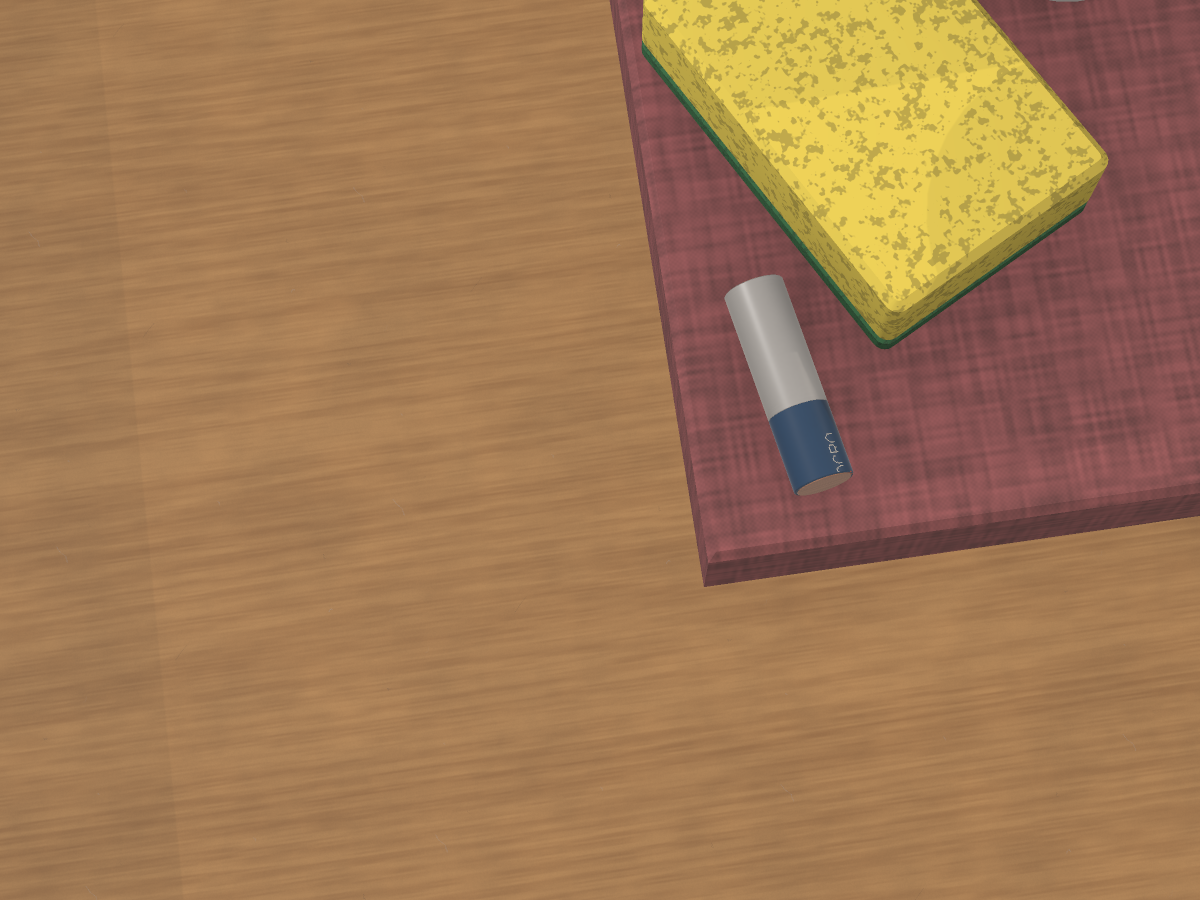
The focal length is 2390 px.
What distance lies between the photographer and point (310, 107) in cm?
149.5

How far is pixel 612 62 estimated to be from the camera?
1.503 metres

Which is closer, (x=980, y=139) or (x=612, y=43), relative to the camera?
(x=980, y=139)

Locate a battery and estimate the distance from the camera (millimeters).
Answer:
(788, 385), 543 millimeters

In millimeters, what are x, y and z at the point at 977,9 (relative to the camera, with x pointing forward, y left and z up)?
(551, -87, 102)

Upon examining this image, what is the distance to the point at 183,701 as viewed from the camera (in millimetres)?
1395

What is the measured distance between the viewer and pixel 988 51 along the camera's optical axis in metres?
0.548

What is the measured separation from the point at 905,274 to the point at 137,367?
3.217 ft

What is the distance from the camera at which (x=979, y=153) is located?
0.541 metres

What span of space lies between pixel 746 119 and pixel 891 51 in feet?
0.123

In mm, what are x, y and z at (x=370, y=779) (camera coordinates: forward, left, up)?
(1383, 133, -191)

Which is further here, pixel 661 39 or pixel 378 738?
pixel 378 738

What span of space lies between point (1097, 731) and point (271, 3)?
0.680 meters

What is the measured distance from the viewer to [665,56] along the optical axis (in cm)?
56.4

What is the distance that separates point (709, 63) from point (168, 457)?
93.6 cm

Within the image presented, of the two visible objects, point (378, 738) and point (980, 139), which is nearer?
point (980, 139)

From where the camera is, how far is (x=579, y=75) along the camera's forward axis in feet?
4.922

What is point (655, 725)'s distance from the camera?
139.1 centimetres
